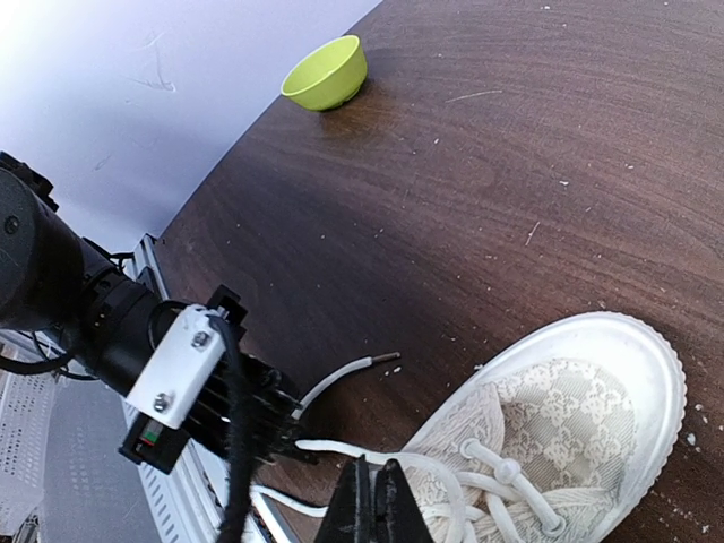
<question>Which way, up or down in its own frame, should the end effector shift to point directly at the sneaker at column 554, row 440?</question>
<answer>down</answer>
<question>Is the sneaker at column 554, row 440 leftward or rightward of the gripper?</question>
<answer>right</answer>
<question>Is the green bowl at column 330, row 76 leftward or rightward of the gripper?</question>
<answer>left</answer>
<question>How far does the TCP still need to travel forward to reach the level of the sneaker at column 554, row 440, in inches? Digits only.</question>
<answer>1.2</answer>
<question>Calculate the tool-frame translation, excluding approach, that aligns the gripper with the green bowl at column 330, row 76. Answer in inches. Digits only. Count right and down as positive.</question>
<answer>[-1.7, -5.0]</answer>
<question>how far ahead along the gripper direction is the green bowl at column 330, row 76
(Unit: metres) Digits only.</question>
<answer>0.365</answer>
